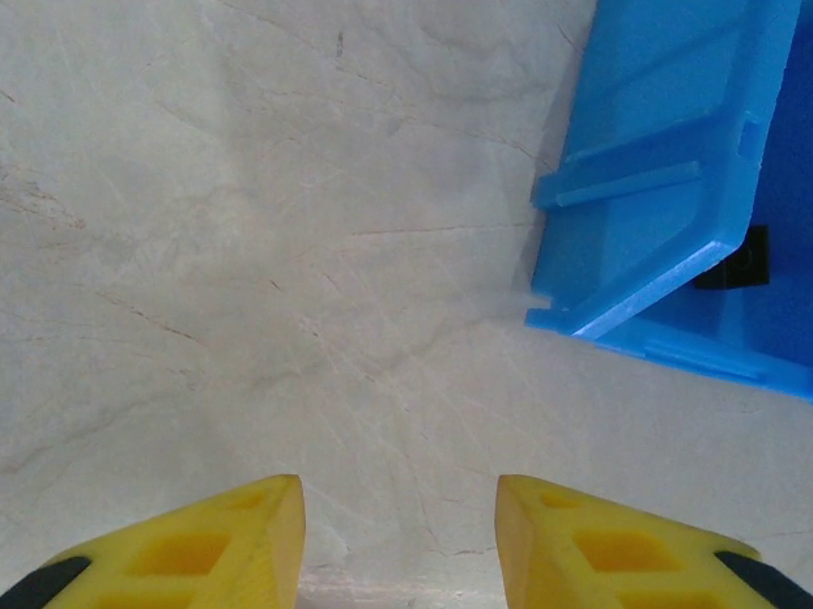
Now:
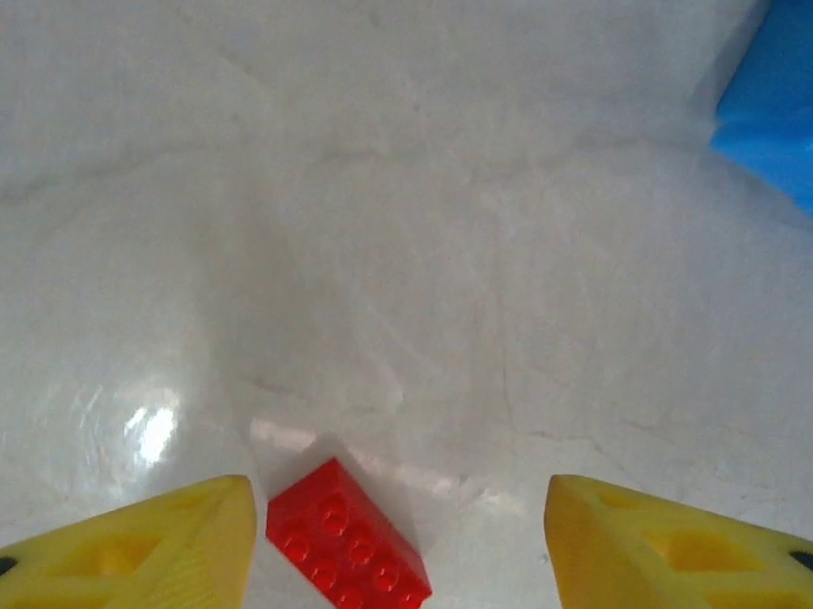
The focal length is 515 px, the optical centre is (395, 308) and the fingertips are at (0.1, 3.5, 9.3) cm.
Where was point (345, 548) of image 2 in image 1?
out of view
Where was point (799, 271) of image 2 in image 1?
[625, 378]
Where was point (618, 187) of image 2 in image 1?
[476, 354]
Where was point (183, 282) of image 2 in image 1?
[157, 499]
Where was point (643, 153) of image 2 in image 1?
[488, 327]
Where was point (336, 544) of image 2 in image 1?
out of view
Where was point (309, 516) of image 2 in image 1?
out of view
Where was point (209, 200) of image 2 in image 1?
[170, 434]
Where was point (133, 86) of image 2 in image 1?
[104, 366]
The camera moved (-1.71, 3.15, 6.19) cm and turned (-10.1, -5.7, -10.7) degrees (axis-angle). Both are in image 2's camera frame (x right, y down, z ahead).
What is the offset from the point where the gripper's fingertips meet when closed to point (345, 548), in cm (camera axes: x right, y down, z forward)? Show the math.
In image 1: out of view, so can't triangulate
Depth ≈ 18.0 cm
Right of the camera = (x − centre x) × depth ÷ focal length = (345 − 395) × 18.0 ÷ 515 = -1.7 cm
Down from the camera = (y − centre y) × depth ÷ focal length = (548 − 308) × 18.0 ÷ 515 = 8.4 cm
From the fingertips = (right, down, depth) − fingertips = (-1.7, 8.4, 18.0) − (0.1, 3.5, 9.3) = (-1.8, 4.9, 8.7) cm
Between the fingers? no
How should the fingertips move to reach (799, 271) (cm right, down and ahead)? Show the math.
In image 1: (625, 378)
Lens distortion: small
With the camera's turn undone = (625, 378) rotated by (10.1, 5.7, 10.7) degrees = (676, 336)
Parallax in x = 676 − 799 = -123 px
Pixels from centre = 676 − 395 = 281 px
Depth = (focal length × move right − pixels from centre × move ahead) ÷ parallax = (515 × (-1.71) − 281 × 6.19) ÷ (-123) = (-880.65 − 1739.39) ÷ (-123) = -2620.04 ÷ (-123) = 21.3 cm
Right of the camera ≈ 17.0 cm
Down from the camera ≈ -1.6 cm
From the fingertips = (right, down, depth) − fingertips = (17.0, -1.6, 21.3) − (0.1, 3.5, 9.3) = (16.9, -5.1, 12.0) cm
Between the fingers? no
